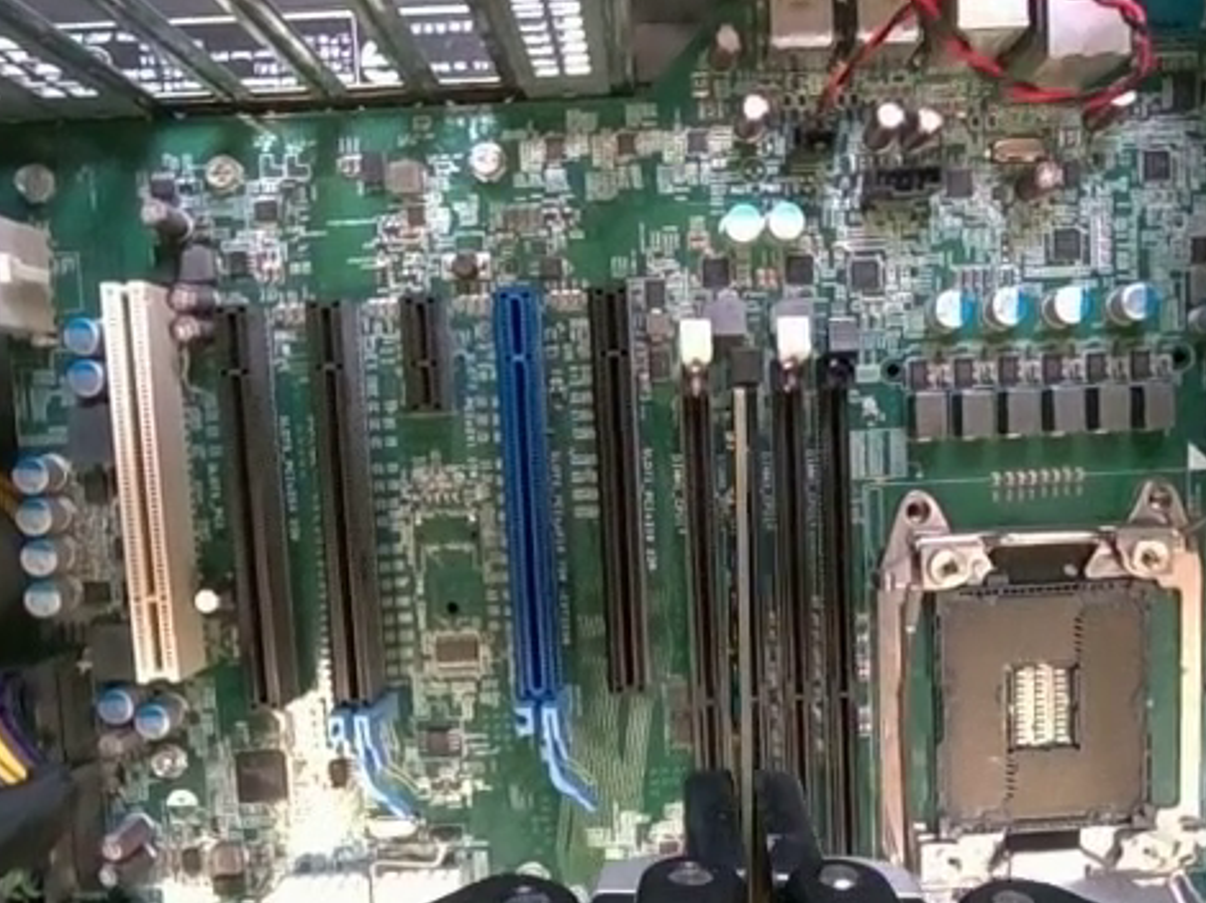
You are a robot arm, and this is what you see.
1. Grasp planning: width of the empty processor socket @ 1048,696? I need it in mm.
about 49 millimetres
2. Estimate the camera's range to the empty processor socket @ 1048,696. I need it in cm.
about 23.6 centimetres
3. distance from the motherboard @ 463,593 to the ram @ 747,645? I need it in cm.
about 6.7 centimetres
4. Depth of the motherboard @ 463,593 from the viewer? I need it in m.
about 0.233 metres
